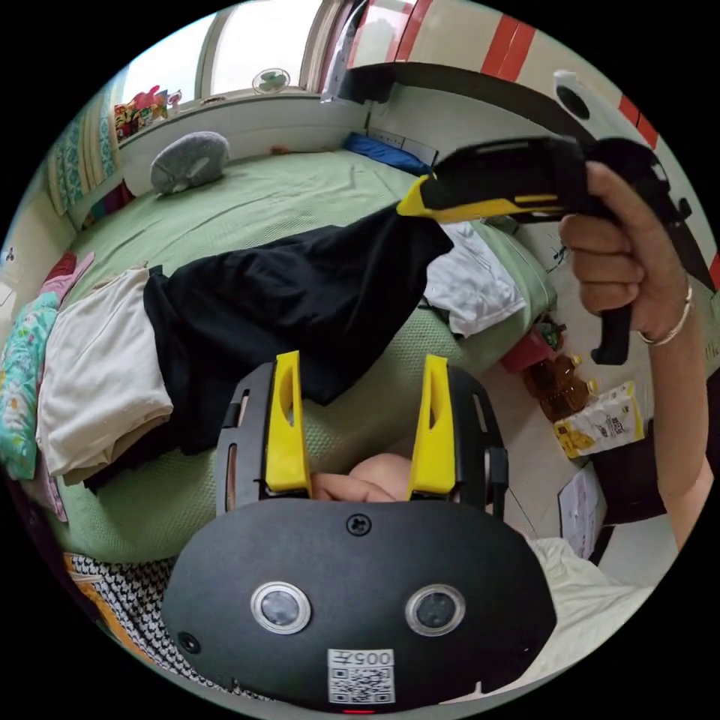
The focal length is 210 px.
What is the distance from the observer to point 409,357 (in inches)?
13.88

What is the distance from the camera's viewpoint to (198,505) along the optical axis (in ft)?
0.695

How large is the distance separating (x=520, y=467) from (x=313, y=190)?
5.032 feet

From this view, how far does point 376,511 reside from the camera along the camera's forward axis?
0.049m

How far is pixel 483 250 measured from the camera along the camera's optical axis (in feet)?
1.523

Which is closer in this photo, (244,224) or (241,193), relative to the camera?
(244,224)

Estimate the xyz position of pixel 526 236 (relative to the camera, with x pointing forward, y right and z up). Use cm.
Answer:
(77.8, 85.0, 67.1)

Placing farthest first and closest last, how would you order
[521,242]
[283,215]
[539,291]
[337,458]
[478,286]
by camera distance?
[521,242]
[539,291]
[283,215]
[478,286]
[337,458]

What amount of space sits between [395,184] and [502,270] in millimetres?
671

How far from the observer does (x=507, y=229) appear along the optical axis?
2.569 ft

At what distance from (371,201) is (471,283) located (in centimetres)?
47.6

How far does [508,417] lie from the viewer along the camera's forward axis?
925 millimetres

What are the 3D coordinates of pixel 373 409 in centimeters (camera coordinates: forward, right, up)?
(31.2, 1.5, -6.5)

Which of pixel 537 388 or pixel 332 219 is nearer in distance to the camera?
pixel 332 219

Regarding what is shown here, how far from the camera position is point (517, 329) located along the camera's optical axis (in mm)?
506

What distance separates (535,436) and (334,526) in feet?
4.441

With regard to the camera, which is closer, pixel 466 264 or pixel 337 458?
pixel 337 458

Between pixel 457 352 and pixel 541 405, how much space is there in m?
1.120

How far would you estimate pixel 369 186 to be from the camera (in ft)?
2.200

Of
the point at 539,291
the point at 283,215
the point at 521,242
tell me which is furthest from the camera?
the point at 521,242

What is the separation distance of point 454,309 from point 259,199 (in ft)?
2.369

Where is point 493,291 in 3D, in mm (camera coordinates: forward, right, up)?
(416, 300, 171)

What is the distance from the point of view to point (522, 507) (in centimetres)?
73.9
